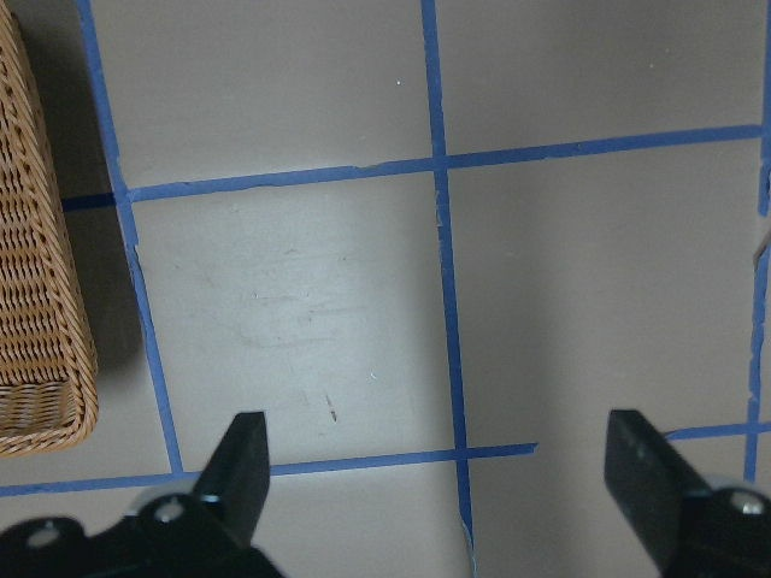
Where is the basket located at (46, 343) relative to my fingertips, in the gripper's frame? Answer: left: 282 mm / down: 59 mm / forward: 255 mm
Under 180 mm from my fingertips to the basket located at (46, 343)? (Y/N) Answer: N
